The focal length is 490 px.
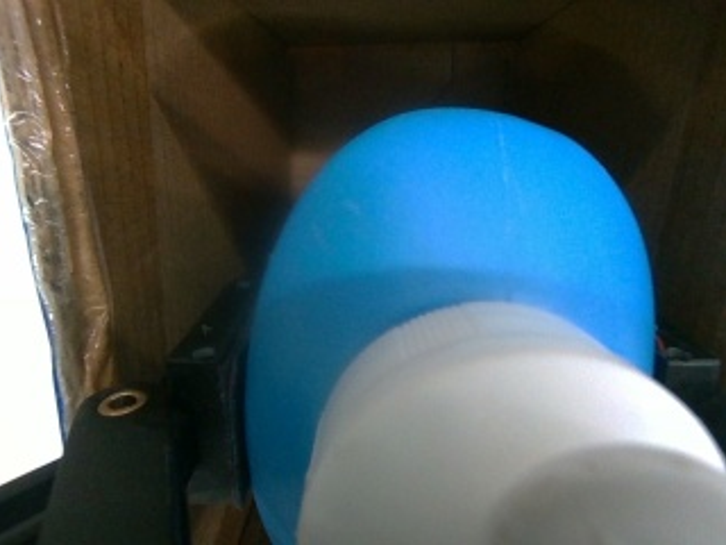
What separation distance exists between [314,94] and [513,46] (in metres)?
0.09

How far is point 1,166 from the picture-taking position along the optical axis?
23.9 cm

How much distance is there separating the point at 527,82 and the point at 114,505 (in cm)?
18.7

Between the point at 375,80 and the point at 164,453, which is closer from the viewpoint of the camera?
the point at 164,453

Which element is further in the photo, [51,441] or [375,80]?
[51,441]

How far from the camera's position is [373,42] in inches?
7.78

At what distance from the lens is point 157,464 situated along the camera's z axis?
0.07 m

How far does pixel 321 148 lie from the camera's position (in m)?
0.22

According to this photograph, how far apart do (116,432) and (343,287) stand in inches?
1.56

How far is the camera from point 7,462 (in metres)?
0.28

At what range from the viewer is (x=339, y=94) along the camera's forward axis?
0.21 metres

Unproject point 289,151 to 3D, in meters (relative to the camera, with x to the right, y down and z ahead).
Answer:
(-0.031, -0.051, 0.209)

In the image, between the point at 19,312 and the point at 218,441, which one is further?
the point at 19,312

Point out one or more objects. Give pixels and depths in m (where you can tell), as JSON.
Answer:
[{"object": "blue bottle", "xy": [454, 239], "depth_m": 0.076}, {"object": "white cap", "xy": [500, 443]}]

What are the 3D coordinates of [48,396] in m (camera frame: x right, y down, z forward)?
(-0.173, 0.068, 0.271)

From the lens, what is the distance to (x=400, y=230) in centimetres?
7.7

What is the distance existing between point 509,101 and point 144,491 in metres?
0.20

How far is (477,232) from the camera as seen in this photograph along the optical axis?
0.250ft
